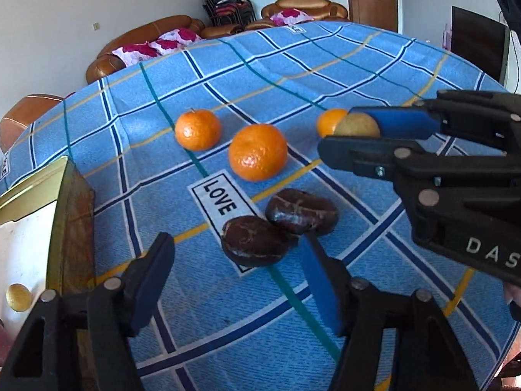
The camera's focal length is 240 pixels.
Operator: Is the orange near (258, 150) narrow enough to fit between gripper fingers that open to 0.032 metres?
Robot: nope
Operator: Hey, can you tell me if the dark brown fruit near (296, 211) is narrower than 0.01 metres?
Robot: nope
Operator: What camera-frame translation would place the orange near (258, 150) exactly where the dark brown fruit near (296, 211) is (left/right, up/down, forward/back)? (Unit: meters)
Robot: 0.016 metres to the right / 0.038 metres down / 0.047 metres back
